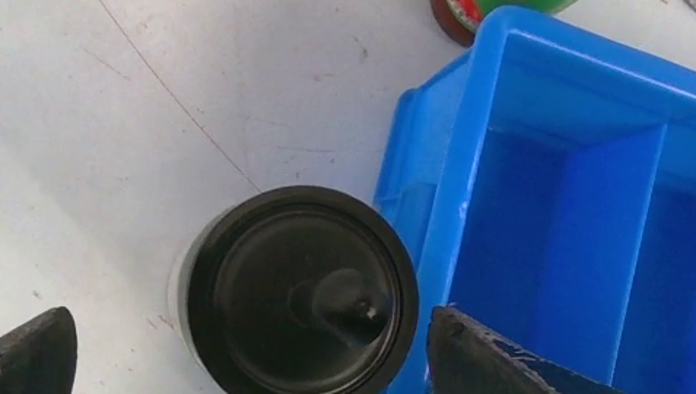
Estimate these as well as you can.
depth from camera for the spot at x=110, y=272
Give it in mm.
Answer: around 246 millimeters
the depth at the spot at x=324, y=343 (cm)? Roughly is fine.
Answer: around 16 centimeters
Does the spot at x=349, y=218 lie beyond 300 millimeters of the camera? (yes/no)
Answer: no
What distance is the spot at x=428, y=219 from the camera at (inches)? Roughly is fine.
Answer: around 8 inches
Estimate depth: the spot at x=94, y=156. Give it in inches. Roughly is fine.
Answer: around 10 inches
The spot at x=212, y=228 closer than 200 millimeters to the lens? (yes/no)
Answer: yes
